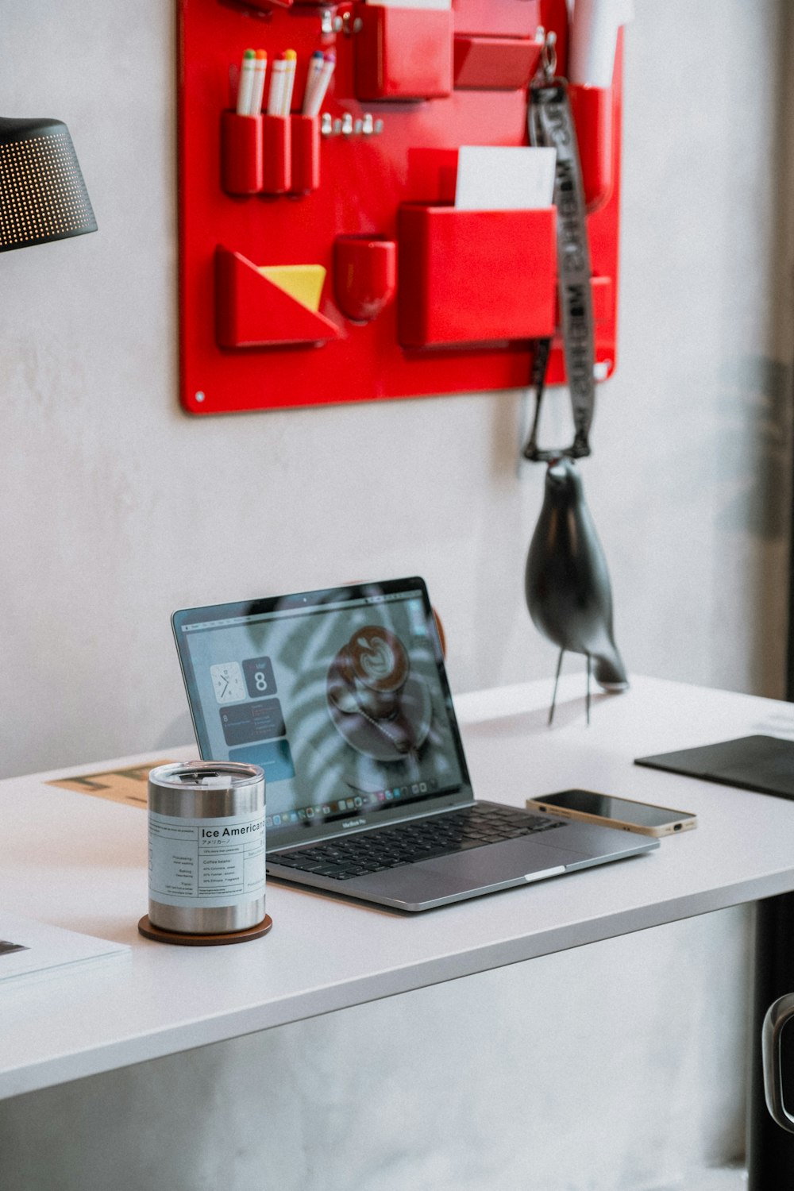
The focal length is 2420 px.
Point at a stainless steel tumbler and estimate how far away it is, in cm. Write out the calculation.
Position in the image: (206, 847)
Edge pixels: (205, 934), (207, 761)
Size in the image = sqrt((207 - 205)^2 + (934 - 761)^2) = 173 px
True size ≈ 12.1 cm
Distance from the camera = focal length * true size / size in the image = 2420 * 12.1 / 173 = 169.3 cm
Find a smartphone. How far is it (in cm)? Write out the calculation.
Position in the image: (614, 811)
Edge pixels: (527, 798), (696, 824)
Size in the image = sqrt((696 - 527)^2 + (824 - 798)^2) = 171 px
True size ≈ 14.1 cm
Distance from the camera = focal length * true size / size in the image = 2420 * 14.1 / 171 = 199.5 cm
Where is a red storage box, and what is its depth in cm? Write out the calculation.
Position in the image: (475, 275)
Edge pixels: (398, 283), (556, 267)
Size in the image = sqrt((556 - 398)^2 + (283 - 267)^2) = 159 px
True size ≈ 16.3 cm
Distance from the camera = focal length * true size / size in the image = 2420 * 16.3 / 159 = 248.1 cm
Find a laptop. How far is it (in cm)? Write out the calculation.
Position in the image: (366, 749)
Edge pixels: (183, 610), (526, 881)
Size in the image = sqrt((526 - 183)^2 + (881 - 610)^2) = 437 px
True size ≈ 35.2 cm
Distance from the camera = focal length * true size / size in the image = 2420 * 35.2 / 437 = 194.9 cm
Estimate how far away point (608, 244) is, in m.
2.65
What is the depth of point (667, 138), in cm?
270.2
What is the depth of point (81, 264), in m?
2.21
